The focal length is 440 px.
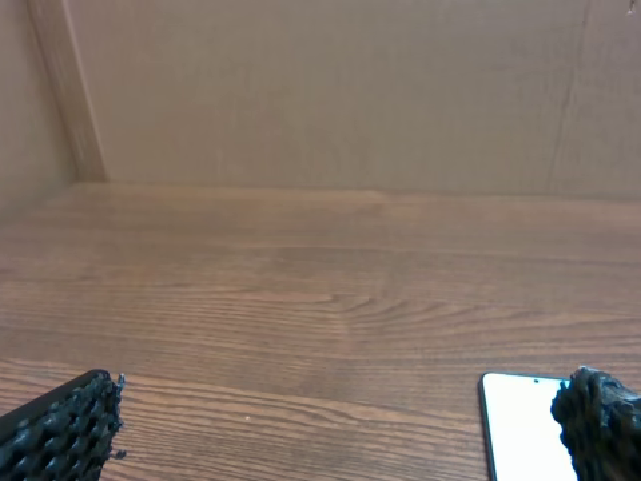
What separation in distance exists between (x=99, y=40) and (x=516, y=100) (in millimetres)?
563

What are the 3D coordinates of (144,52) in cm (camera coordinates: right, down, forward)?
(-24.1, -25.8, 59.7)

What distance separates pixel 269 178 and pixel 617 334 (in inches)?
18.44

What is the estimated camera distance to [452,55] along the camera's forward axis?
52.3 centimetres

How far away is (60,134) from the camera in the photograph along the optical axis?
0.700m

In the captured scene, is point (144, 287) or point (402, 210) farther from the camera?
point (402, 210)

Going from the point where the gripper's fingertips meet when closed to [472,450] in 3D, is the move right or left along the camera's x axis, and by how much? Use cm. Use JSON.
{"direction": "right", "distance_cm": 9.2}

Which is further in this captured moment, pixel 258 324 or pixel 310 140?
pixel 310 140

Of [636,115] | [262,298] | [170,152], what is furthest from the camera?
[170,152]

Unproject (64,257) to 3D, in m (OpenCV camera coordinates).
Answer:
(-0.296, 0.019, 0.503)

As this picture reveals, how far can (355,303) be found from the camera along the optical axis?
396 millimetres

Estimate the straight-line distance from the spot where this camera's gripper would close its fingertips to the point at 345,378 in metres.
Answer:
0.236

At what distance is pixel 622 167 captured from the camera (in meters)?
0.543

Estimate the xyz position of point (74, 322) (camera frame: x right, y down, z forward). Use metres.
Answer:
(-0.226, 0.075, 0.398)

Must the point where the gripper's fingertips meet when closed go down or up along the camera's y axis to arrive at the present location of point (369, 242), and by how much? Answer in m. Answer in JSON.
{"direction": "up", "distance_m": 0.032}

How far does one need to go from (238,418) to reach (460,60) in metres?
0.468

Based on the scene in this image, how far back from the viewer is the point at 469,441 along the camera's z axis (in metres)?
0.268

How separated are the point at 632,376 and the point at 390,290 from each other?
0.196 metres

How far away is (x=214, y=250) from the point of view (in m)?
0.498

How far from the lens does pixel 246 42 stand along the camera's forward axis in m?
0.563

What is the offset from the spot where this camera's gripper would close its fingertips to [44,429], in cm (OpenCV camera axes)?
(-4.4, -0.4, -2.7)

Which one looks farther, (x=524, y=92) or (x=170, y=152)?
(x=170, y=152)

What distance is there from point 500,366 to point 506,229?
0.226 m

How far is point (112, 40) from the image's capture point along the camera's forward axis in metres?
0.598

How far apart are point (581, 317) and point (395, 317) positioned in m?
0.156

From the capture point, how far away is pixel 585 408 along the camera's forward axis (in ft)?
0.267

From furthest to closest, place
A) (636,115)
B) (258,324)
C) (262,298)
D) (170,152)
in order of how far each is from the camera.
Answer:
(170,152) → (636,115) → (262,298) → (258,324)
